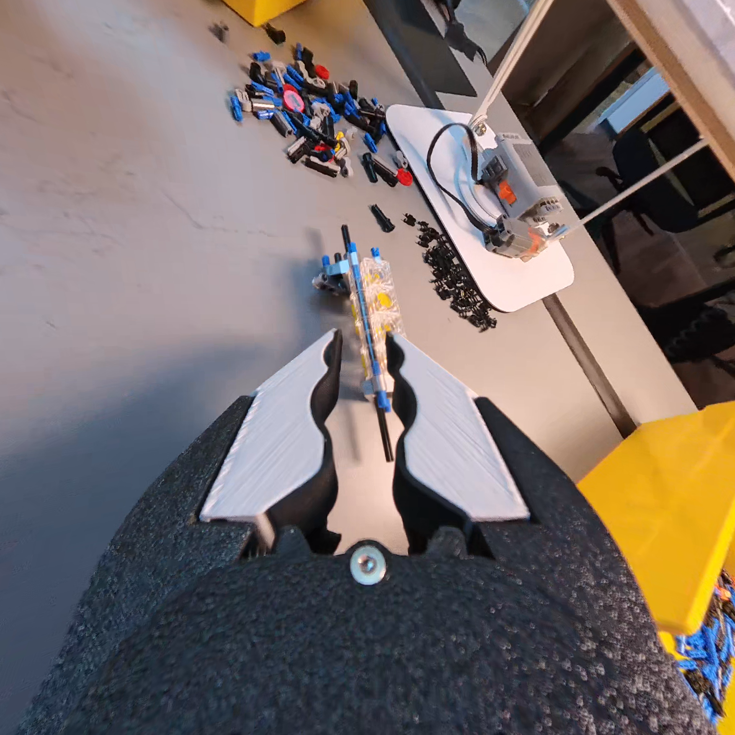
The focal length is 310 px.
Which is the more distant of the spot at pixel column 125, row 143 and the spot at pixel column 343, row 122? spot at pixel column 343, row 122
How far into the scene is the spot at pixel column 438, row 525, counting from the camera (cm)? 6.8
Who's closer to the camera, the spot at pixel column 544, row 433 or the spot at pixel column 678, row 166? spot at pixel column 544, row 433
